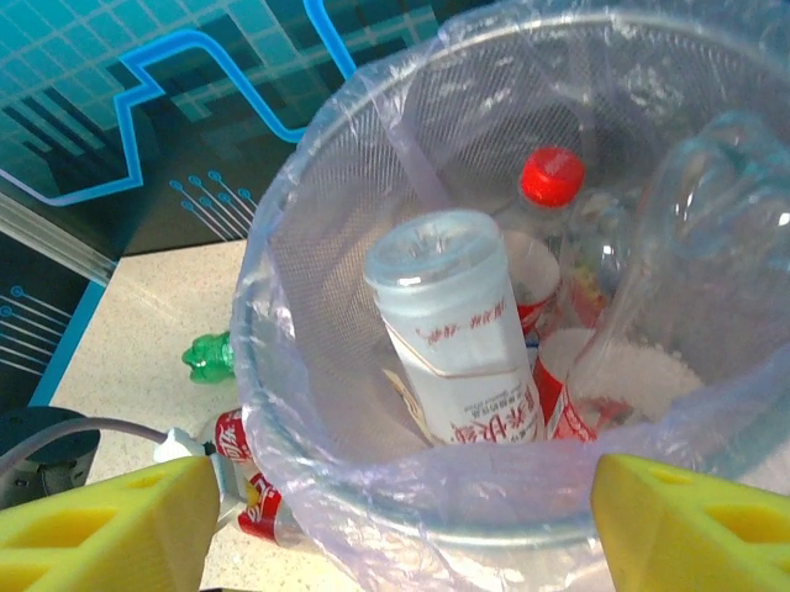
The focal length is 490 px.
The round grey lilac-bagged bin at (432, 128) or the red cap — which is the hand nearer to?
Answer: red cap
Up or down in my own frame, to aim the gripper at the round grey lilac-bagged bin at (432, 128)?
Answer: up
